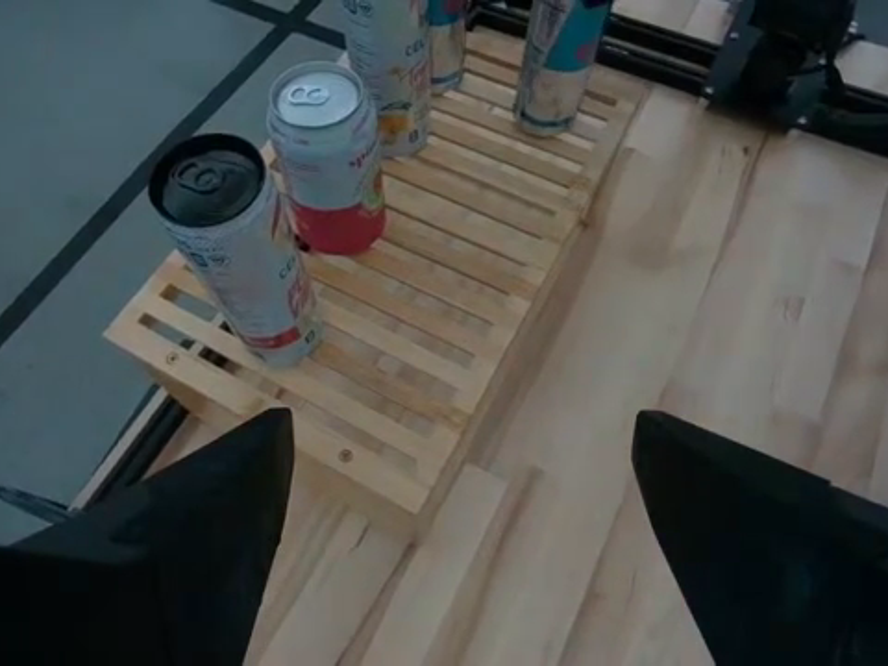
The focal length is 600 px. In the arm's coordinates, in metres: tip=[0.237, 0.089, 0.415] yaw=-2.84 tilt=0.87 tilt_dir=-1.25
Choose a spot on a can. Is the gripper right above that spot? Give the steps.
Can: at (211, 191)
Spot straight below the gripper: (445, 629)
Gap right in the image ≈ -0.107 m
Gap up in the image ≈ 0.157 m
Image right, in the arm's axes = (cos(yaw), sin(yaw)) = (cos(-2.84), sin(-2.84)) = (-0.955, -0.297)
Image up, in the arm's axes = (-sin(yaw), cos(yaw)) = (0.297, -0.955)
Move = gap right × image right + gap up × image up = -0.107 × (-0.955, -0.297) + 0.157 × (0.297, -0.955) = (0.149, -0.118) m
New position = tip + move = (0.237, 0.089) + (0.149, -0.118) = (0.386, -0.029) m
Distance to move = √(0.149² + (-0.118)²) = 0.190 m
Lined up (within 0.02 m)? 0.190 ≥ 0.02, so no
